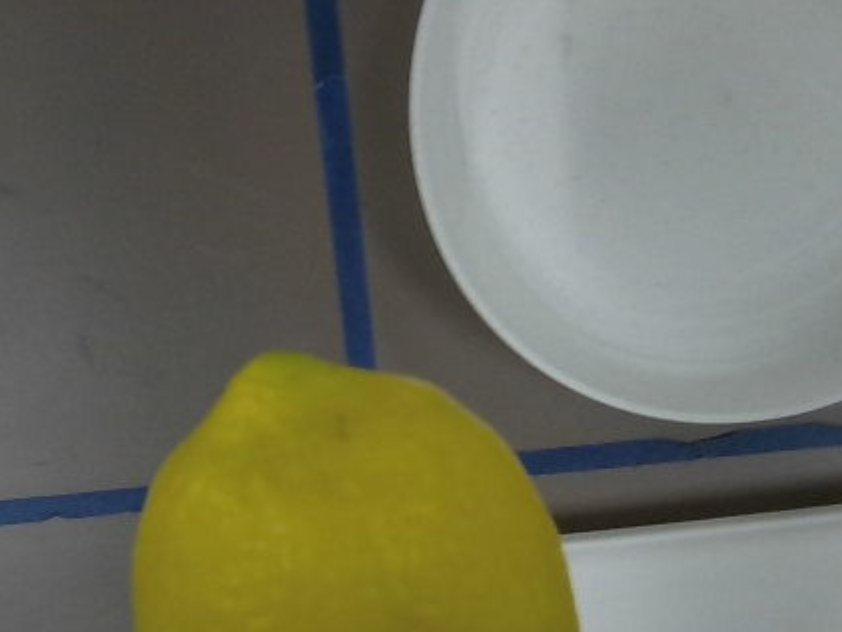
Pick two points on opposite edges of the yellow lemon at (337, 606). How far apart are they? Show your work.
Real size ~ 6.4 cm
Edge pixels: (134, 606), (573, 606)
Apparent size = 573 - 134 = 439 px
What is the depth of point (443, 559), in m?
0.12
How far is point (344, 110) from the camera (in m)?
0.29
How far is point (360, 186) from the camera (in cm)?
29.7
